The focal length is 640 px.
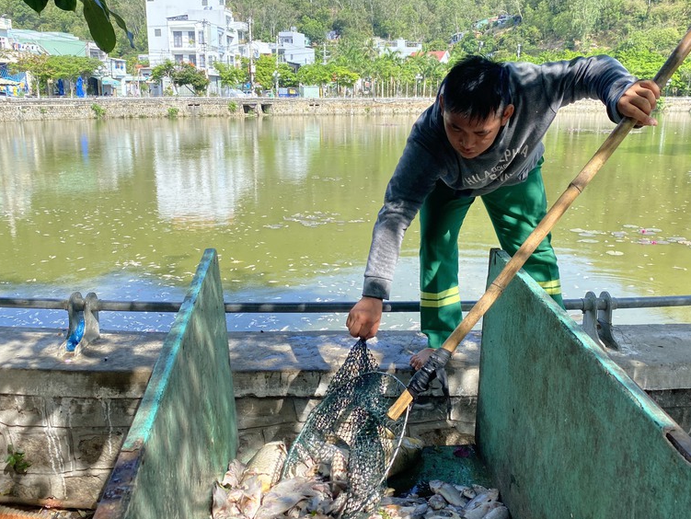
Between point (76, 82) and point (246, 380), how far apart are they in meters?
52.5

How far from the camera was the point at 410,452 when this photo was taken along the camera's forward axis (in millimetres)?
2508

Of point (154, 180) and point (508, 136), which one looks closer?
point (508, 136)

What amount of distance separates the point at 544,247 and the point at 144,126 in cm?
3164

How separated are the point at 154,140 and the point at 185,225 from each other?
15502 mm

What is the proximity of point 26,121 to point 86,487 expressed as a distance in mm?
35532

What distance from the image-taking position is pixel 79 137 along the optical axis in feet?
81.5

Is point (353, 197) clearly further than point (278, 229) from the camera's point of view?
Yes

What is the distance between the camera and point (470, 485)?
7.99 ft

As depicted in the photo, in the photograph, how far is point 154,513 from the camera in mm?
1417

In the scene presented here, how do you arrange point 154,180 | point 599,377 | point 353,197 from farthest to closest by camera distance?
point 154,180
point 353,197
point 599,377

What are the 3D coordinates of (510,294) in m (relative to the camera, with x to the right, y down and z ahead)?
(0.58, 0.12, 2.22)

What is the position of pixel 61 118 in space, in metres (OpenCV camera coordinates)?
(-15.81, -7.87, 35.61)

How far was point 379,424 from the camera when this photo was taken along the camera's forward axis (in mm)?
2309

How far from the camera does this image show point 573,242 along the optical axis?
26.6 ft

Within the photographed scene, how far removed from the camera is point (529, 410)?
6.71ft

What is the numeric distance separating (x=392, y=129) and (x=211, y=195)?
2057 cm

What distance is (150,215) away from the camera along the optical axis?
9881 millimetres

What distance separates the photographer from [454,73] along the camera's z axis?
2.01m

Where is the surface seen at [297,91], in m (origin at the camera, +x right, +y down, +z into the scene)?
(-4.41, -15.52, 58.42)

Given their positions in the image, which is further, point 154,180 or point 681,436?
point 154,180

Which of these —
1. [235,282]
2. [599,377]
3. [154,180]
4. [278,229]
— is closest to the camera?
[599,377]

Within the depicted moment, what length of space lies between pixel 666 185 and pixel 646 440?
41.5 ft
